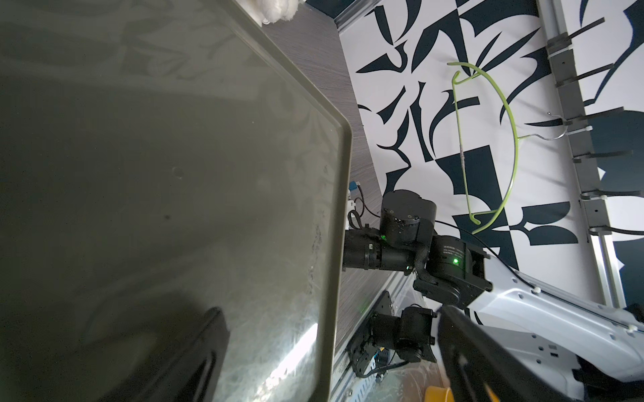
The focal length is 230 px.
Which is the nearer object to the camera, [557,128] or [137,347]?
[137,347]

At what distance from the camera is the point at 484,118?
1.890 ft

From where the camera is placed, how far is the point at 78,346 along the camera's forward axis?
7.0cm

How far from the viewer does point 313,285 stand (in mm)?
148

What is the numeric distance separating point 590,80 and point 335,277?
656 millimetres

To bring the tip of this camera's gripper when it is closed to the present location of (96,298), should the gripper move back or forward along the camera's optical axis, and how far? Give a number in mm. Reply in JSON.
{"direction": "back", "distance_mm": 20}

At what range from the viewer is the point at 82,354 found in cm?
7.0

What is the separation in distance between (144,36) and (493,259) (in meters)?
0.406

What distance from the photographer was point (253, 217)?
12.4cm

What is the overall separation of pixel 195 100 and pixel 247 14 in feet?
0.211

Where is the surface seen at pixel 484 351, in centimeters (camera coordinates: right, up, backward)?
(4.8, -4.6, -6.9)

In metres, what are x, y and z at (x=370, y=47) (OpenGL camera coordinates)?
(0.132, 0.428, -0.701)

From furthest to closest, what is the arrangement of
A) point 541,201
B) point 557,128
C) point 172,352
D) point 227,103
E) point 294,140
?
point 541,201, point 557,128, point 294,140, point 227,103, point 172,352

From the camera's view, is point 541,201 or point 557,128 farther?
point 541,201

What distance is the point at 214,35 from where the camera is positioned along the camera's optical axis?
0.401 ft

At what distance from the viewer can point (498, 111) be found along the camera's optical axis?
0.555 m

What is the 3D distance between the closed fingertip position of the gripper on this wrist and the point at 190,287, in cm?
6.0

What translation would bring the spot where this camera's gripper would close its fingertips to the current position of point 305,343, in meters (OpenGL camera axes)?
(-0.014, -0.034, -0.040)

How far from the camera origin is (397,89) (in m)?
0.684

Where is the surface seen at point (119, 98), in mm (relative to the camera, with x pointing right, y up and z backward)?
(-82, 35, -88)

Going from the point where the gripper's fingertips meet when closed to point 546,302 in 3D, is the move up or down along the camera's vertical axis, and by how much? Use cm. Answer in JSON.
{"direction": "down", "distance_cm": 7.6}

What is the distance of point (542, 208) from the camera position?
1.808ft

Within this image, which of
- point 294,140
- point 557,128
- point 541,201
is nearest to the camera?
point 294,140

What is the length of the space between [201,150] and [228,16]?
0.080 meters

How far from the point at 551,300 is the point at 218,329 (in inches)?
14.90

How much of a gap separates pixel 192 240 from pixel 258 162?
5.2 cm

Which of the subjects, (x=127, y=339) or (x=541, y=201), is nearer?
(x=127, y=339)
